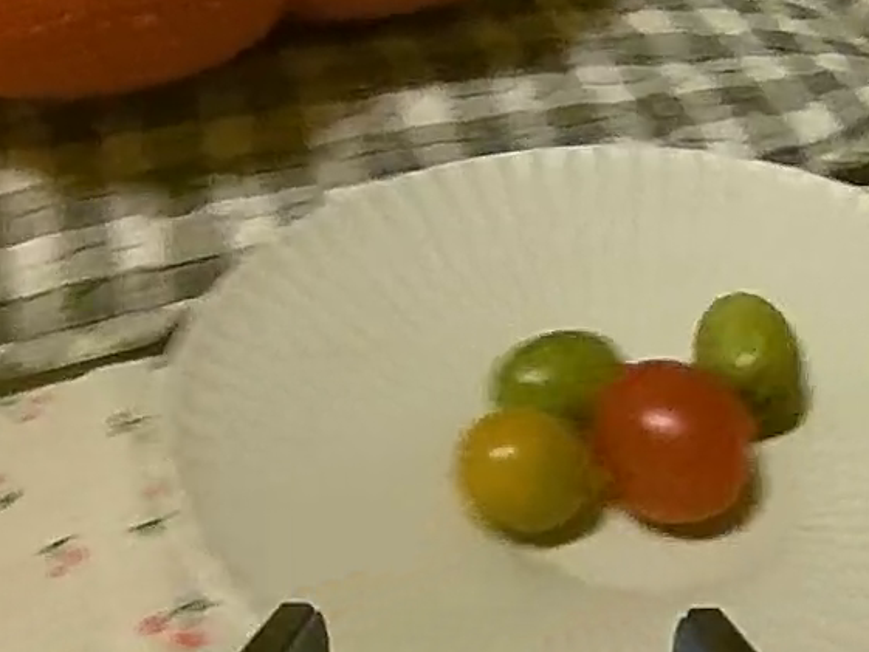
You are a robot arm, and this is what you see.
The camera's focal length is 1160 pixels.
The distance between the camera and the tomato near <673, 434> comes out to 0.251 m.
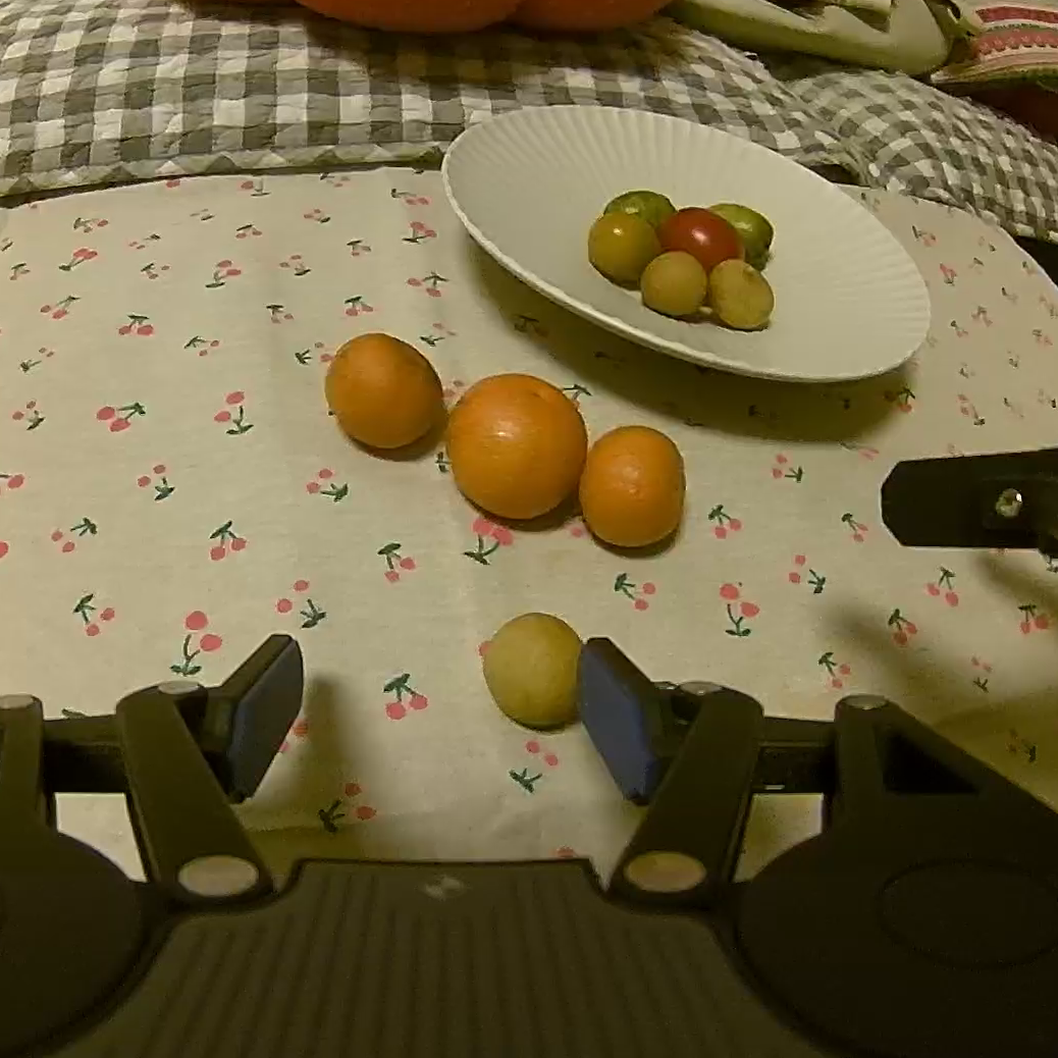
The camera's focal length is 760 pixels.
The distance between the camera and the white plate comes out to 0.320 m.
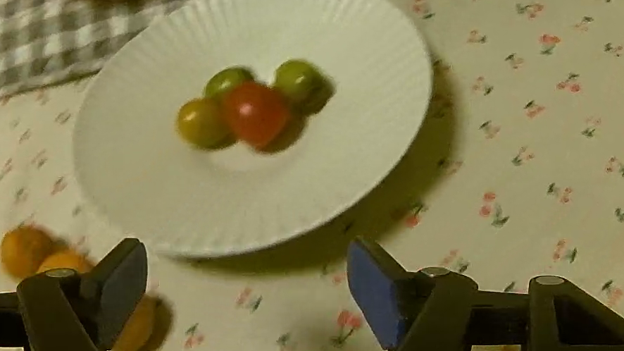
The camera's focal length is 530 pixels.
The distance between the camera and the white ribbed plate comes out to 0.283 m.
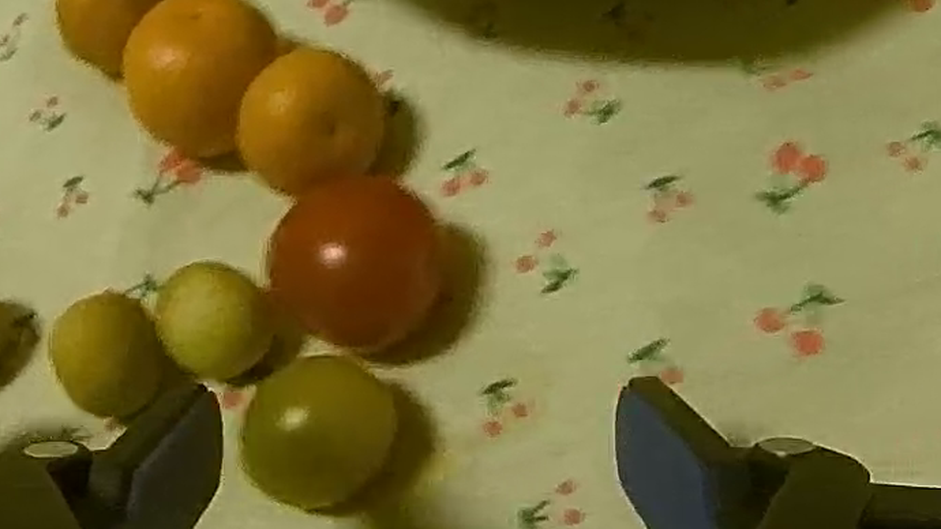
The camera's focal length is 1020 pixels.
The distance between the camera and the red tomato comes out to 0.203 m.
